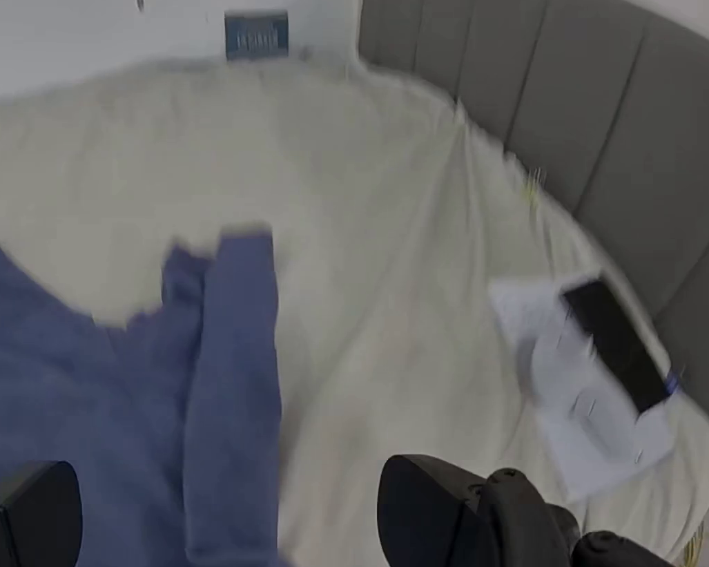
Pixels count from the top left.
**How far does the point at 224,470 lie from the point of view of this shot?
[1] 8 inches [2] 15 inches**
[1]

**depth of the point at 462,177
[1] 31 inches [2] 20 inches**
[2]

**Which one's nearer, the point at 177,487 or the point at 253,411?
[1] the point at 177,487 [2] the point at 253,411**
[1]

**Figure out whether the point at 324,157 or the point at 340,375 is nearer the camera.
[1] the point at 324,157 [2] the point at 340,375**
[2]

**Depth reading at the point at 402,206?
[1] 39 inches [2] 17 inches [3] 26 inches [4] 11 inches**
[2]

